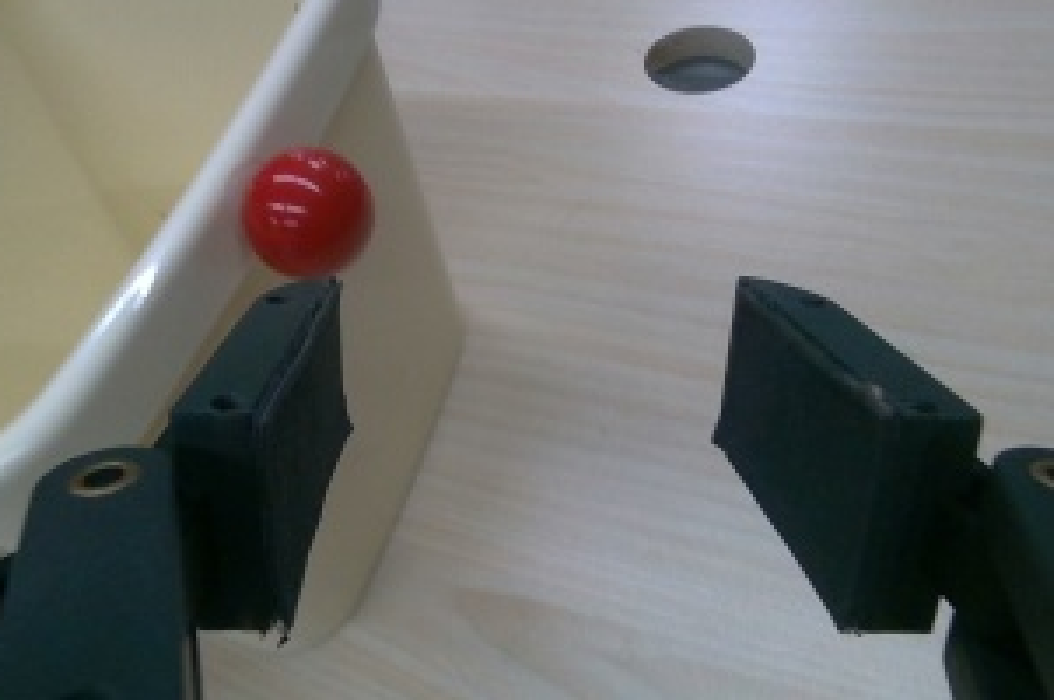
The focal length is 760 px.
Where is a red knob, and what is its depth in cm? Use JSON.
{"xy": [306, 215], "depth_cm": 14.1}
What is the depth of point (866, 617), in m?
0.074
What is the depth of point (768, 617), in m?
0.212
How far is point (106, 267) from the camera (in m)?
0.302
